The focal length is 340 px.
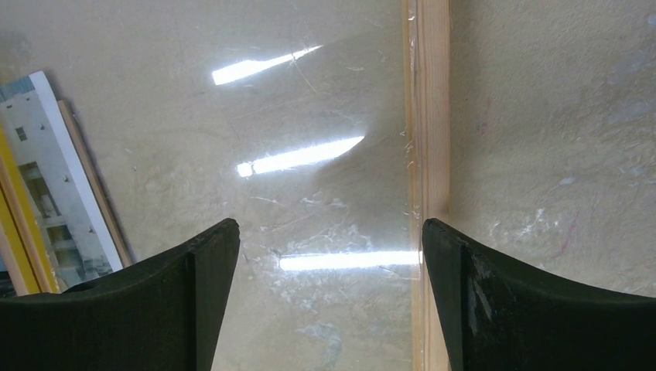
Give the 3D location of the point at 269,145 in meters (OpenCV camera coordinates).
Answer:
(-0.038, -0.027, 0.196)

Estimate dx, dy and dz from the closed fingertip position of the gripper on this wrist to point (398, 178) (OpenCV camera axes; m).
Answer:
(0.036, -0.022, 0.031)

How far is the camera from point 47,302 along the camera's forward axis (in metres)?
0.05

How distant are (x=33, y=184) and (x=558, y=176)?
0.35 metres

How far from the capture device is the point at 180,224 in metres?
0.23

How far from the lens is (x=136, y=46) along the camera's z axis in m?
0.20

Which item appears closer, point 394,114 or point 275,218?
point 394,114

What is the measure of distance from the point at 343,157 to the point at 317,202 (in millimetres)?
32

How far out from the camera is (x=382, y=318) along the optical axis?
0.21 metres

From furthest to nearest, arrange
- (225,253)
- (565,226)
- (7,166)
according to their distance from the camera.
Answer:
(7,166), (565,226), (225,253)

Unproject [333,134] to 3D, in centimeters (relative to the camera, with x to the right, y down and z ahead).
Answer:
(-0.1, -3.1, 18.4)

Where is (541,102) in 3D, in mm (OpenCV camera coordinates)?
(95, -41, 152)

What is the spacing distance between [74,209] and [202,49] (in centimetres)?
16.7

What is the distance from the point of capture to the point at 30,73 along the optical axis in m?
0.23

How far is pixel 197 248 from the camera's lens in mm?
106

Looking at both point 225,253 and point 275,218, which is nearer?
point 225,253

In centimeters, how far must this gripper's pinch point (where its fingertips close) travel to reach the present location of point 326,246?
6.0

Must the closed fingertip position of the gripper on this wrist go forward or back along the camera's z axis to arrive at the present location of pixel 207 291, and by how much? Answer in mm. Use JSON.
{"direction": "back", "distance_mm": 38}

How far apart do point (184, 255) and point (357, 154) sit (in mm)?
109

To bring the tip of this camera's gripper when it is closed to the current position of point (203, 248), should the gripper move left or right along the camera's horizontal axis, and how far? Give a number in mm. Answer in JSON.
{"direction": "left", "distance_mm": 41}

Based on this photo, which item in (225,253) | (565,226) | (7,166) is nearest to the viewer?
(225,253)

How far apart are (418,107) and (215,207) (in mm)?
142

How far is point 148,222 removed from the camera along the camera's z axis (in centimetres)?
24.1

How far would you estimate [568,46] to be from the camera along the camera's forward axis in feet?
0.47

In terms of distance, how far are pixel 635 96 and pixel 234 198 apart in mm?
211

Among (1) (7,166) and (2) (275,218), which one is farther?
(1) (7,166)

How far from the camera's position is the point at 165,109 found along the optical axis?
0.685ft
